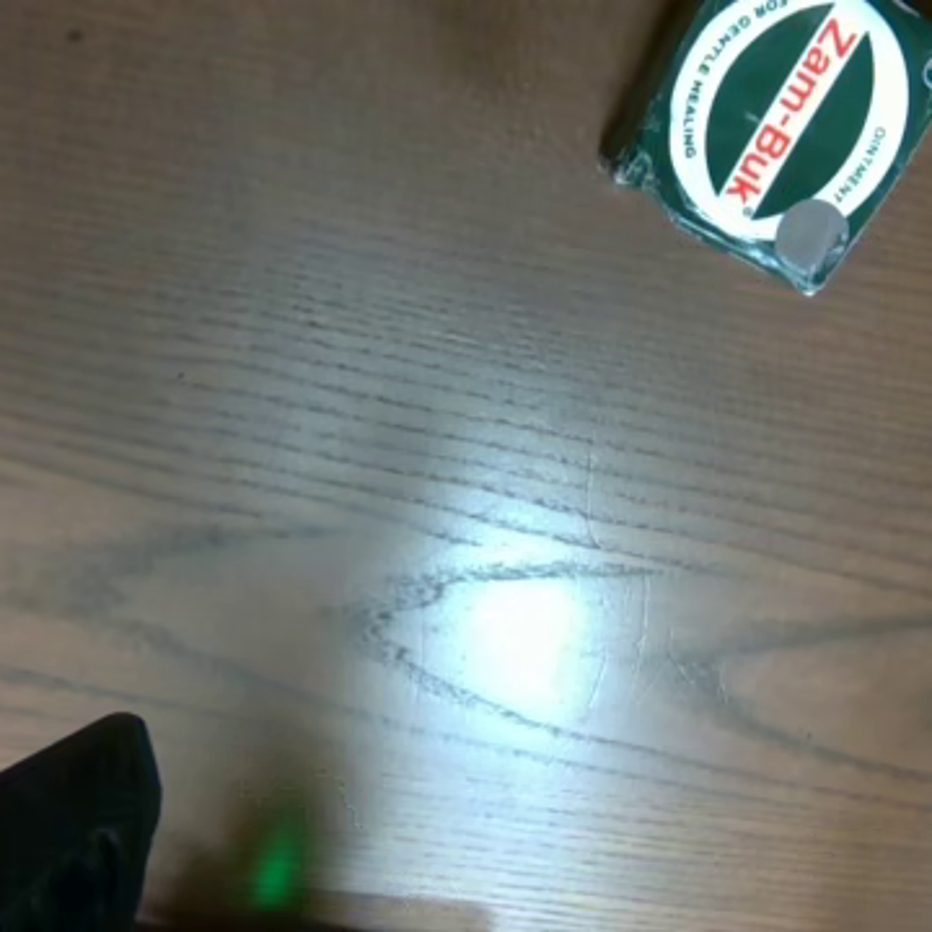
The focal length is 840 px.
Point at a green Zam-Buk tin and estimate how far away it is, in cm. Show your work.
Pixel: (803, 86)
Opposite edges: (680, 43), (896, 181)
Apparent size = √((896 − 680)² + (181 − 43)²) = 256 px
Physical size ≈ 6.0 cm
Depth = focal length × physical size ÷ apparent size = 840 × 6.0 ÷ 256 = 19.7 cm
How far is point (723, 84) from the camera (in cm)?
18.6
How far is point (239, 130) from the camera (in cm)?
21.1
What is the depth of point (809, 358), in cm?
24.2
